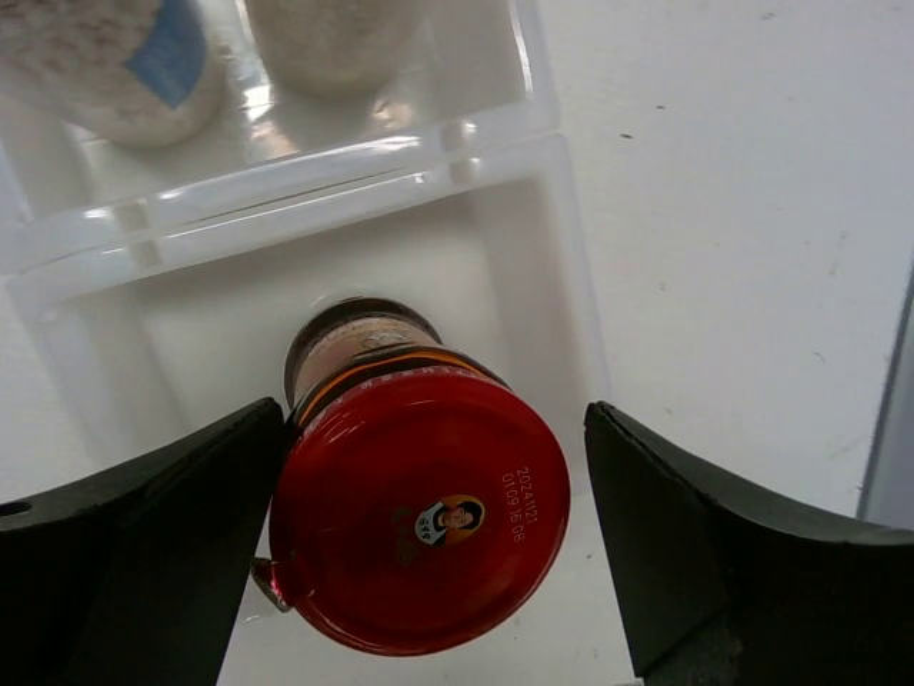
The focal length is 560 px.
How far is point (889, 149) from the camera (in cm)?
29.5
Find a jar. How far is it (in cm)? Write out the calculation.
Pixel: (423, 496)
Edges: (287, 461), (568, 508)
Size in pixels = sqrt((568 - 287)^2 + (508 - 461)^2) = 285 px
Actual size ≈ 6.2 cm
Distance from the camera = focal length * actual size / size in pixels = 560 * 6.2 / 285 = 12.2 cm
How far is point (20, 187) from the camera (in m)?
0.167
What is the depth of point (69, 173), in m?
0.194
